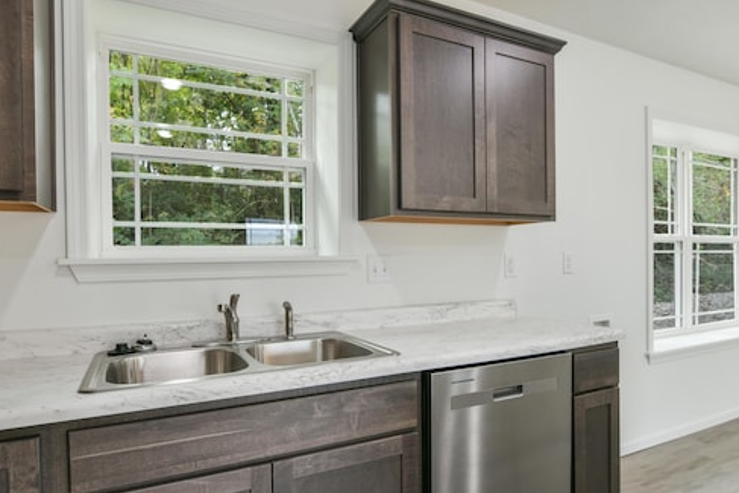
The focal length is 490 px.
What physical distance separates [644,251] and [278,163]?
2419mm

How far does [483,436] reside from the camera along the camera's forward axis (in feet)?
5.35

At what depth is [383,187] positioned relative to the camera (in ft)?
6.68

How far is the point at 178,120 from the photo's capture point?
85.4 inches

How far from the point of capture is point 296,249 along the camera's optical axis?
7.59 feet

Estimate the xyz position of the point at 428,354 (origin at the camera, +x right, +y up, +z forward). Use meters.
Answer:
(0.20, -0.36, 1.61)

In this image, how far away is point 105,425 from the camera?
119 centimetres

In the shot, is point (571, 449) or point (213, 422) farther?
point (571, 449)

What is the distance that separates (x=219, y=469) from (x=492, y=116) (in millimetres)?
1725

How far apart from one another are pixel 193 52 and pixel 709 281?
4232 millimetres

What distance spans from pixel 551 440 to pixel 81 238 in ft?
6.16

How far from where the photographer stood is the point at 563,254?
280 centimetres

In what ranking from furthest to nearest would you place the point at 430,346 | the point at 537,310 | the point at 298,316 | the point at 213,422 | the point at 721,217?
1. the point at 721,217
2. the point at 537,310
3. the point at 298,316
4. the point at 430,346
5. the point at 213,422

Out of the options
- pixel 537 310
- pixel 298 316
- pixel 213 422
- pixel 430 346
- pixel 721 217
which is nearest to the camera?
pixel 213 422

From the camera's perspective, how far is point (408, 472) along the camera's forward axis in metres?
1.53

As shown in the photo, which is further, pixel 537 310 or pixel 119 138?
pixel 537 310

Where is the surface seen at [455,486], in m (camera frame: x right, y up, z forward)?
(0.29, -0.81, 1.58)

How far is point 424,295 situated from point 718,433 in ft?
8.66

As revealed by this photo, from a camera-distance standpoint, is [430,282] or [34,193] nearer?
[34,193]

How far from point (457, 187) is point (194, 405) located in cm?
133

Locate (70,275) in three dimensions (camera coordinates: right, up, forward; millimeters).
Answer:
(-1046, -105, 1770)

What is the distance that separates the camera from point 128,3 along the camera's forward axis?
6.29 feet

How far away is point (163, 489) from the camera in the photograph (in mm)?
1227
